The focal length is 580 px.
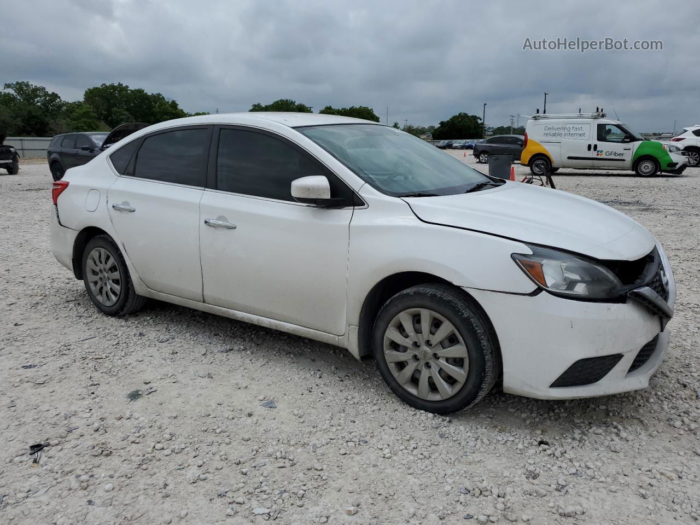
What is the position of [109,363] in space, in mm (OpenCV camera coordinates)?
(-1629, 682, 3912)

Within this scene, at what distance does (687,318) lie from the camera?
14.9 ft

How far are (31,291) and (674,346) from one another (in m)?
5.61

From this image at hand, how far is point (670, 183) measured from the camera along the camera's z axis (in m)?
16.0

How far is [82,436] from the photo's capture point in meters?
3.00

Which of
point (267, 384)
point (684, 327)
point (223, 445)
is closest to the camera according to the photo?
point (223, 445)

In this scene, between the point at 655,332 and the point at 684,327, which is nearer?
the point at 655,332

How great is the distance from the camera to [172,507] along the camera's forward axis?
8.07 ft

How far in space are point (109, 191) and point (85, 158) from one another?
1211 cm

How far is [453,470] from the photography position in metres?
2.70

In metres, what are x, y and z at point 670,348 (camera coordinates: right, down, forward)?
(2.19, 0.59, 3.96)

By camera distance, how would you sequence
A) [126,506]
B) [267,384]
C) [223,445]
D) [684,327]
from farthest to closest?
[684,327], [267,384], [223,445], [126,506]

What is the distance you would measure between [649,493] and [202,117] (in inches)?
140

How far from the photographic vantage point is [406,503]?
2.47m

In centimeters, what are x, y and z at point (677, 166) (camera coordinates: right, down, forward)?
(1013, -297, 1791)

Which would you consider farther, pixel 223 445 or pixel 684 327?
pixel 684 327

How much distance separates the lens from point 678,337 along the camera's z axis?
414cm

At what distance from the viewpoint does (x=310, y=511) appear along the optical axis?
95.7 inches

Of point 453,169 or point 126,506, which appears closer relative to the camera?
point 126,506

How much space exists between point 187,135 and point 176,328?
4.92ft

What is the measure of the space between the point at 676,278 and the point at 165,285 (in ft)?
15.9

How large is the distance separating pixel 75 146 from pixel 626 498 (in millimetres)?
16519

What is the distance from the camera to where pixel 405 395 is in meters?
3.19
